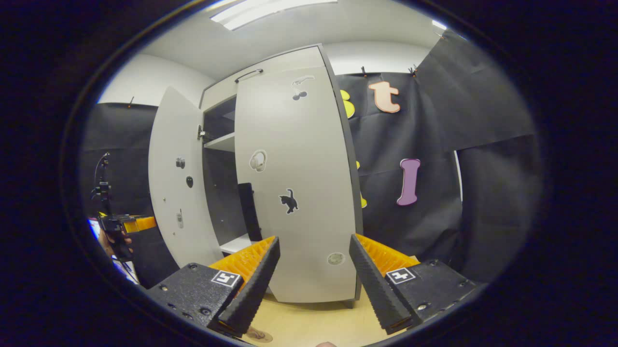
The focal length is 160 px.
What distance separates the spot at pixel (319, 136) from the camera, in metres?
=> The depth is 0.324 metres.
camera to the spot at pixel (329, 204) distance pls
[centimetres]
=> It's about 32.0 centimetres away.
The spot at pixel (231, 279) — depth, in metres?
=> 0.061 metres, roughly.
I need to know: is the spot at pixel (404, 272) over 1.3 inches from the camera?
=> yes
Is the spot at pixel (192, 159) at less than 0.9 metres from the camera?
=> yes
